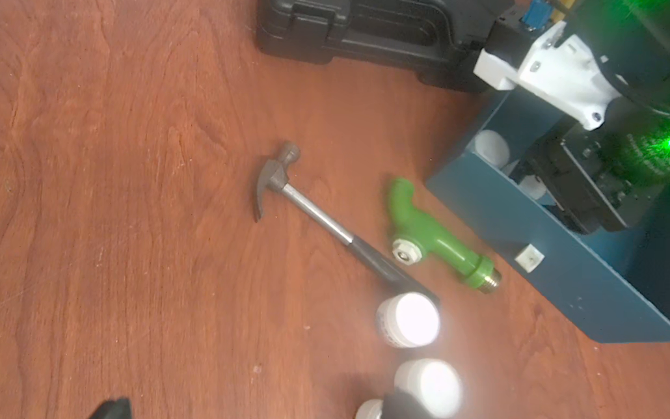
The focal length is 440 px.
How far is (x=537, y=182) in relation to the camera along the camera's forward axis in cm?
37.6

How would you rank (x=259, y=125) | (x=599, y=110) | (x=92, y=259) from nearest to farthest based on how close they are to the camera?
1. (x=92, y=259)
2. (x=599, y=110)
3. (x=259, y=125)

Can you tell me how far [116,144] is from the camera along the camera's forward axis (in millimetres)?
319

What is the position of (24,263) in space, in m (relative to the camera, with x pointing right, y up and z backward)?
(-0.216, -0.036, -0.276)

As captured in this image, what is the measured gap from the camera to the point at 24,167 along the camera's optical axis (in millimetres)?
291

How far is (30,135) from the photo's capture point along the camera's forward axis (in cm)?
29.9

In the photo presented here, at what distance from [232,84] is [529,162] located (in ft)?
0.811

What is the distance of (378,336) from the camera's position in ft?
1.144

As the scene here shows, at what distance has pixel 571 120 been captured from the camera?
0.332 meters

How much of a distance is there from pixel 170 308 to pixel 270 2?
23.4 cm

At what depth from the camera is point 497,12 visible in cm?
39.4

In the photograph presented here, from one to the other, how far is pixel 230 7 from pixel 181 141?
141mm

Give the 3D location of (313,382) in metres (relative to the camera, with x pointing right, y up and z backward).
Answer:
(-0.018, -0.112, -0.323)

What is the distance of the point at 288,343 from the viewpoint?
0.324 meters

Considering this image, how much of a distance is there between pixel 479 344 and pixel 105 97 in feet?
1.150

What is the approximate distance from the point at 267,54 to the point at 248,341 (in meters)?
0.232

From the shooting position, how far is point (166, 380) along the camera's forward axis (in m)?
0.289

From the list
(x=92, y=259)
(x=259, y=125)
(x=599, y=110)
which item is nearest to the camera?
(x=92, y=259)

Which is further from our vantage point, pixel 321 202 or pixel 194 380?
pixel 321 202

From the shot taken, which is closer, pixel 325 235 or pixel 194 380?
pixel 194 380

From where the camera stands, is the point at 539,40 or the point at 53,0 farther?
the point at 53,0

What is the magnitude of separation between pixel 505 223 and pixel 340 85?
0.569 ft

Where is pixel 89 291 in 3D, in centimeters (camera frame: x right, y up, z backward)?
(-17.2, -5.3, -28.6)
